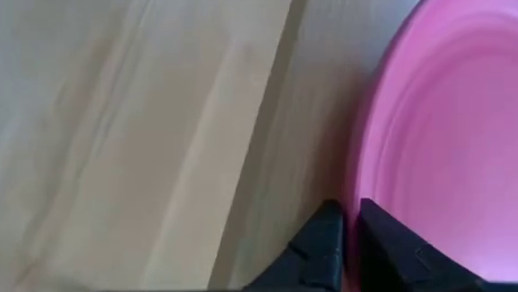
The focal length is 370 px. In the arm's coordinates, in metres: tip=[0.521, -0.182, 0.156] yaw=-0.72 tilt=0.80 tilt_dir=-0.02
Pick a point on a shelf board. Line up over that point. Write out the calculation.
Shelf board: at (117, 97)
Going straight down, the gripper lands at: (177, 205)
Offset right in the image ≈ -0.039 m
Offset up in the image ≈ 0.064 m
Image right, in the arm's axes = (cos(yaw), sin(yaw)) = (cos(-0.72), sin(-0.72)) = (0.752, -0.659)
Image up, in the arm's axes = (-sin(yaw), cos(yaw)) = (0.659, 0.752)
Move = offset right * image right + offset up * image up = -0.039 * (0.752, -0.659) + 0.064 * (0.659, 0.752) = (0.013, 0.074) m
Target = tip + move = (0.521, -0.182) + (0.013, 0.074) = (0.534, -0.108) m
Length of the move = sqrt(0.013^2 + 0.074^2) = 0.075 m
Lined up before the move (within 0.02 m)? 0.075 >= 0.02, so no
